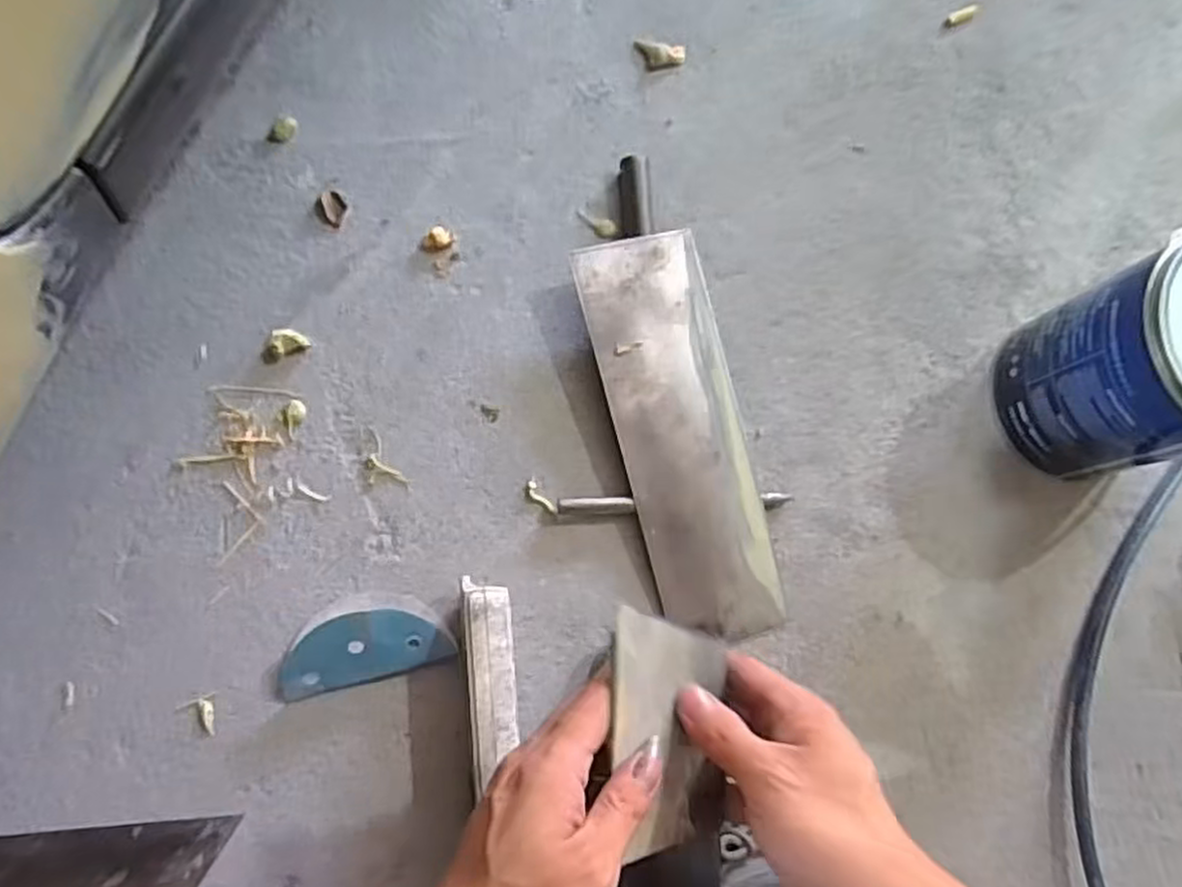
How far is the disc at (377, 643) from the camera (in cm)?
52.9
